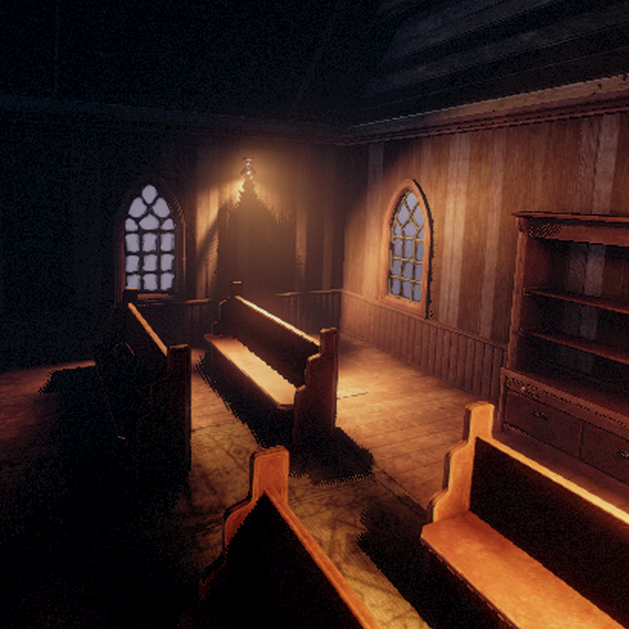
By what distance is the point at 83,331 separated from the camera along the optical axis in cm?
780

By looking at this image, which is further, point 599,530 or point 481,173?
point 481,173

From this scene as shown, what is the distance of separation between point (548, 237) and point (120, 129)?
627cm

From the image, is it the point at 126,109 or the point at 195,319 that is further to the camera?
the point at 195,319

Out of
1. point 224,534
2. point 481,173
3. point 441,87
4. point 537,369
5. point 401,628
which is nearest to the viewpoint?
point 224,534

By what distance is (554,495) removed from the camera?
11.0ft

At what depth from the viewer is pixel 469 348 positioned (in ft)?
24.4

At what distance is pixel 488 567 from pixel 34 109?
25.1 ft

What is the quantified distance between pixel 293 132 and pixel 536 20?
13.9 feet

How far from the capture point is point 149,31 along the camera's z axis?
21.4ft

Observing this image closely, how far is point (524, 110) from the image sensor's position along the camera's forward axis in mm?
6073

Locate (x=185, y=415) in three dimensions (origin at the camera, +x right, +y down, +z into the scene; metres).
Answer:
(-1.29, 0.97, 4.91)

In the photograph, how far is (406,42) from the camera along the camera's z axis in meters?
7.84

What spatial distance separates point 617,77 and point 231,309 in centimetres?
590

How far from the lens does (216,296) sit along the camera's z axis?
349 inches

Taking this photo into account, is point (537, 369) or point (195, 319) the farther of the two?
point (195, 319)

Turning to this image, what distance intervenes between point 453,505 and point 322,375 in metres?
2.11

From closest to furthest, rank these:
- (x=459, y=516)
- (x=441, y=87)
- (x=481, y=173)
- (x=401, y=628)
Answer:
(x=401, y=628), (x=459, y=516), (x=481, y=173), (x=441, y=87)

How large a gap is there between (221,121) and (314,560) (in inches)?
287

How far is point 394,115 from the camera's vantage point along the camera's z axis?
8308 mm

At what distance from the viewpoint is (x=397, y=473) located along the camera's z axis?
5.36 metres

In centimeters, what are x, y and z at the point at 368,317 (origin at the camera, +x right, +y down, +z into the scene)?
(98, 0, 948)

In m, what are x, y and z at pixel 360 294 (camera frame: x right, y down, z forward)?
(0.86, -0.44, 9.68)
